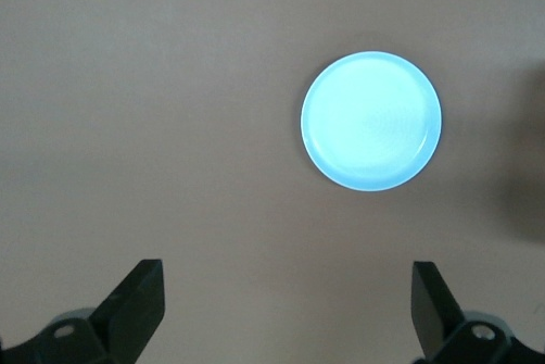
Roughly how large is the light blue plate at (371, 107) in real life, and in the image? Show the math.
True size ~ 18.6 cm
Edge pixels: (321, 171), (420, 72)
Size in the image = sqrt((420 - 321)**2 + (171 - 72)**2) = 140 px
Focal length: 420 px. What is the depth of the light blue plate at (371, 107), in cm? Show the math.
Depth = focal length * true size / size in the image = 420 * 18.6 / 140 = 55.8 cm
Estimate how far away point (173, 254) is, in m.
0.606
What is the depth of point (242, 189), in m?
0.593
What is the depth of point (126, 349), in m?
0.123
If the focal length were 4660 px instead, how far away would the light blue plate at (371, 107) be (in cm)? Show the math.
Depth = focal length * true size / size in the image = 4660 * 18.6 / 140 = 619.1 cm
